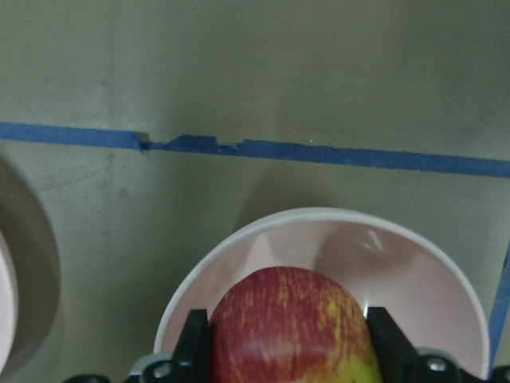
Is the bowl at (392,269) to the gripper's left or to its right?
Right
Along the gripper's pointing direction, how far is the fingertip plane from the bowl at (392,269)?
49 mm
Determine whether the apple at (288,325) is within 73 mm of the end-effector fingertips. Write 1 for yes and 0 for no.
1
